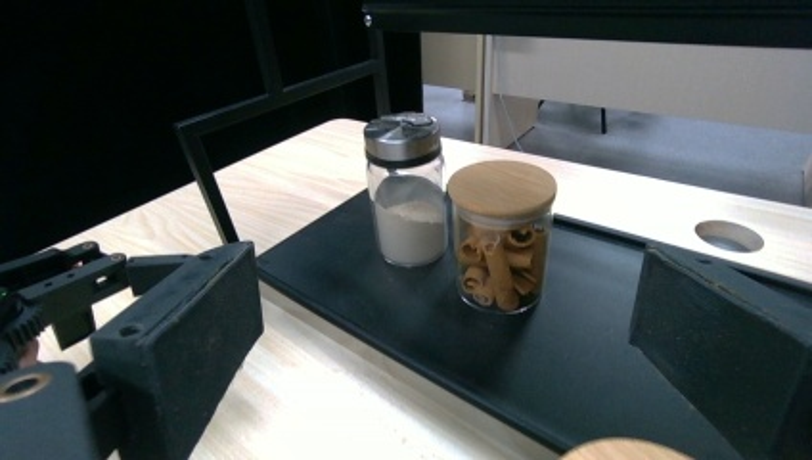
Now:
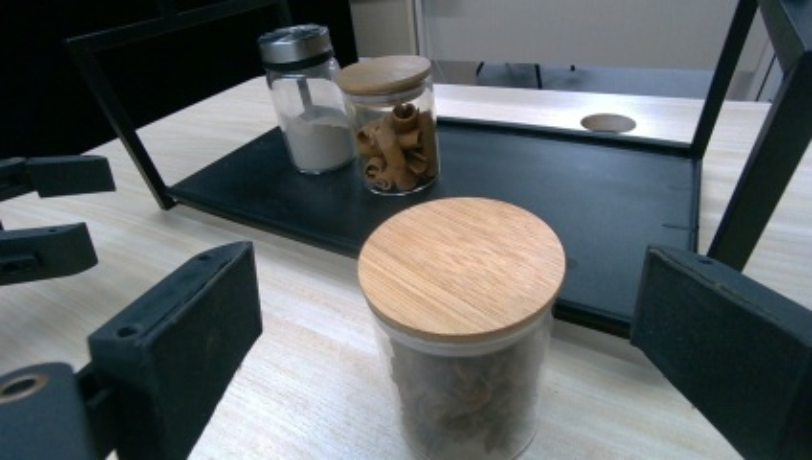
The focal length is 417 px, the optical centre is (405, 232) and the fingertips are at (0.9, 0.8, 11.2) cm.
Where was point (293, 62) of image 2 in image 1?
[401, 161]
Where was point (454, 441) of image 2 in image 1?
out of view
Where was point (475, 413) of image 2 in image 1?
out of view
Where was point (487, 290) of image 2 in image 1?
out of view
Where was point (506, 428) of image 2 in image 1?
out of view
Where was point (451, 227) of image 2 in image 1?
out of view
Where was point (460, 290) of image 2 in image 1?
out of view
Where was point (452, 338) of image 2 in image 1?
out of view
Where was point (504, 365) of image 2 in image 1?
out of view
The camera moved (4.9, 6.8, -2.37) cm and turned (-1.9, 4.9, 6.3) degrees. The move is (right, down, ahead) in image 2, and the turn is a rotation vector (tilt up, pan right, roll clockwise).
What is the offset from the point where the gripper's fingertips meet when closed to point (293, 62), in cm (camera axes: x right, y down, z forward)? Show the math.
Same point in image 1: (401, 161)
Lens distortion: small
Without the rotation = (401, 161) rotated by (1.9, -4.9, -6.3) degrees = (357, 149)
Disparity in y = 149 − 62 = 87 px
Pixels from centre = 149 − 232 = -83 px
Depth = (focal length × move down − pixels from centre × move ahead) ÷ disparity = (417 × 6.8 − (-83) × (-2.37)) ÷ 87 = (2835.6 − 196.71) ÷ 87 = 2638.89 ÷ 87 = 30.3 cm
Right of the camera = (x − centre x) × depth ÷ focal length = (293 − 405) × 30.3 ÷ 417 = -8.1 cm
Down from the camera = (y − centre y) × depth ÷ focal length = (62 − 232) × 30.3 ÷ 417 = -12.4 cm
Offset = (right, down, depth) − fingertips = (-8.1, -12.4, 30.3) − (0.9, 0.8, 11.2) = (-9.0, -13.2, 19.1) cm
Between the fingers? no
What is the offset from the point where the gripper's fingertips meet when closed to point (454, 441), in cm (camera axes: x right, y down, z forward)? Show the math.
Same point in image 1: out of view, so can't triangulate
Estimated depth ≈ 15.2 cm
Right of the camera = (x − centre x) × depth ÷ focal length = (454 − 405) × 15.2 ÷ 417 = 1.8 cm
Down from the camera = (y − centre y) × depth ÷ focal length = (441 − 232) × 15.2 ÷ 417 = 7.6 cm
Offset = (right, down, depth) − fingertips = (1.8, 7.6, 15.2) − (0.9, 0.8, 11.2) = (0.9, 6.8, 4.0) cm
Between the fingers? no
